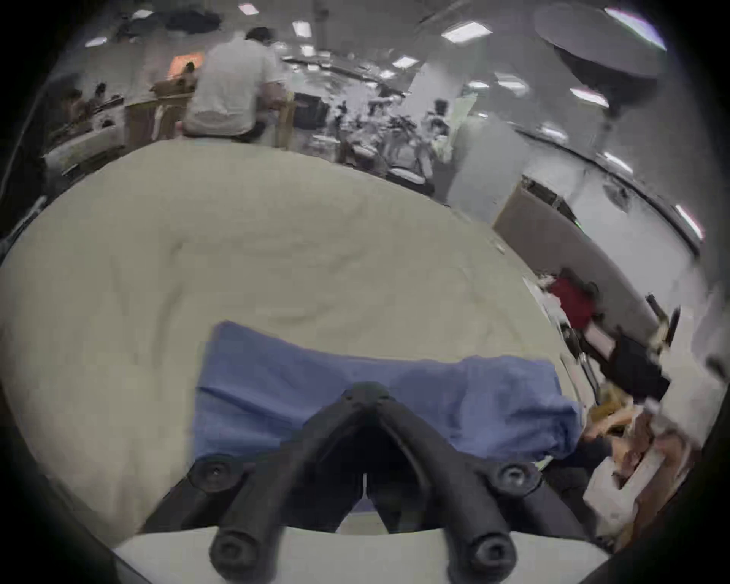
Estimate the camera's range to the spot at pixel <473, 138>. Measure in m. ~2.4 m
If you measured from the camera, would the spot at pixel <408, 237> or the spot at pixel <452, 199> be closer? the spot at pixel <408, 237>
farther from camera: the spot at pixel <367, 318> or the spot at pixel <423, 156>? the spot at pixel <423, 156>
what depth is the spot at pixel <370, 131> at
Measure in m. ~2.9 m
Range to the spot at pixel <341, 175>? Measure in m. ~0.7 m
